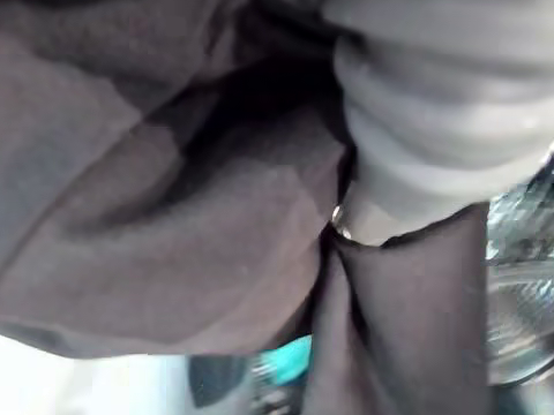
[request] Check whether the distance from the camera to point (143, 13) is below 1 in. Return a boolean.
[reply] False
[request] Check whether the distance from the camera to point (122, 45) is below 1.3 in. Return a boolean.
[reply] False
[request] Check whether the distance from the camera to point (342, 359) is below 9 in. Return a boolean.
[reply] True
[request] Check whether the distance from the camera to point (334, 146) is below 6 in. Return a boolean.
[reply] True
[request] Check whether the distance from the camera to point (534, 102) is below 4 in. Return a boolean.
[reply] True
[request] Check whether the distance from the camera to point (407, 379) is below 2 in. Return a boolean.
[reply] False
